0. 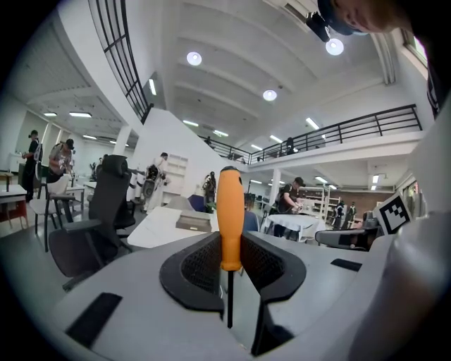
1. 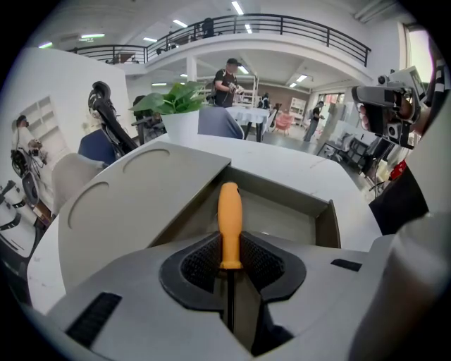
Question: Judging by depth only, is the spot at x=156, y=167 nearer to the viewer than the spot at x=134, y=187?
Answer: No

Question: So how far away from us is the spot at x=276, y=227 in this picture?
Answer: 0.12 metres

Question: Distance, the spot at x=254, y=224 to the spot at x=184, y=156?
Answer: 0.14 metres

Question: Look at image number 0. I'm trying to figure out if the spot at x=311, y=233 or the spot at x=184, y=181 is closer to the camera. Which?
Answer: The spot at x=311, y=233

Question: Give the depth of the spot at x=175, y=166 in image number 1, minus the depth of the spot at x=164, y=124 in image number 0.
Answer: -3.30 metres

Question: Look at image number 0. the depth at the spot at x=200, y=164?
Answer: 3.92 metres

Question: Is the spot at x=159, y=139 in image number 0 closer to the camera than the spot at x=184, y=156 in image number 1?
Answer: No

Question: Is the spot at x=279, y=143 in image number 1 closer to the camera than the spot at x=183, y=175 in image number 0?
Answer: Yes

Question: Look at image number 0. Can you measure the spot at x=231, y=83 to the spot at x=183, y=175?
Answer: 4.91 metres

